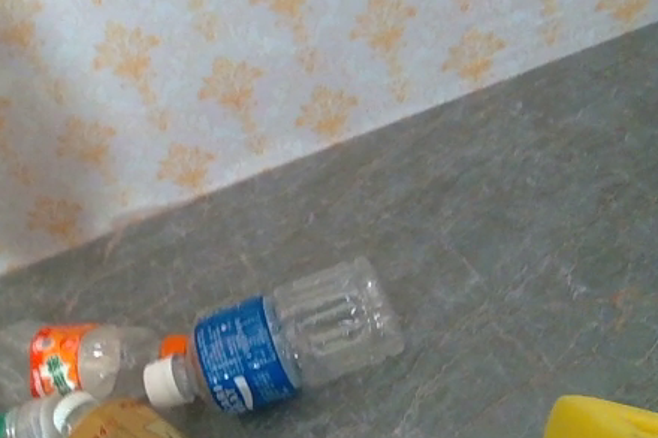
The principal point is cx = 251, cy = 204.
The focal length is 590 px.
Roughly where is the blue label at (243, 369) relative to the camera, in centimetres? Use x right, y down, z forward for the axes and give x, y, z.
(-0.5, 9.6, 34.0)

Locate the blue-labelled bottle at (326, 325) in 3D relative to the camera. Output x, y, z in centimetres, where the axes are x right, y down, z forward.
(4.4, 7.0, 33.9)

